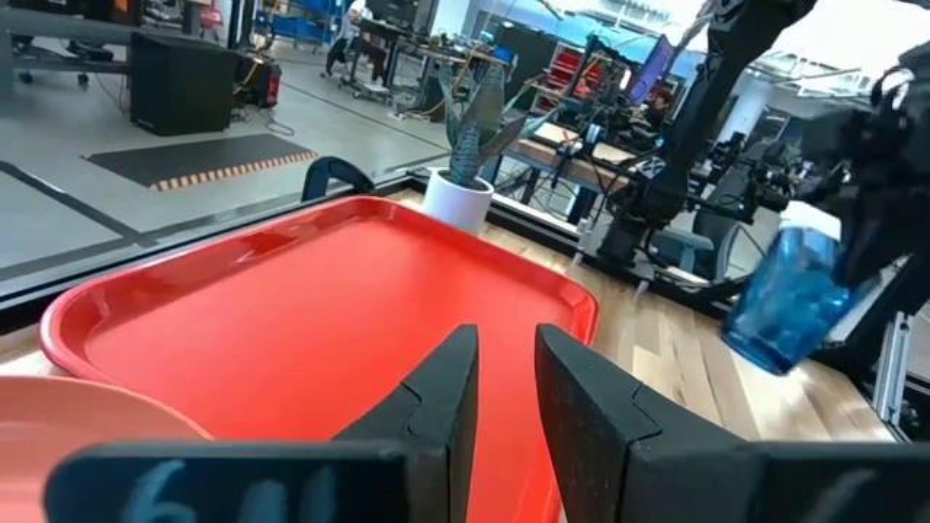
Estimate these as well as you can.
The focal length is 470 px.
Q: Would a gripper nudging the cup straight to the image's closest side edge push it right or left?
Options: left | right
A: right
Q: Taking min over x of the image's centre point and the tray seen at (266, 329), which would be picked, the object or the centre?
Options: the centre | the object
A: the object
Q: If the image were flipped top to bottom before planning, on which side, left or right, would the cup appear?
Options: right | left
A: right
Q: With the gripper at the image centre, which of its sides is more likely to bump the tray seen at (266, 329), right or left?
Options: left | right
A: left
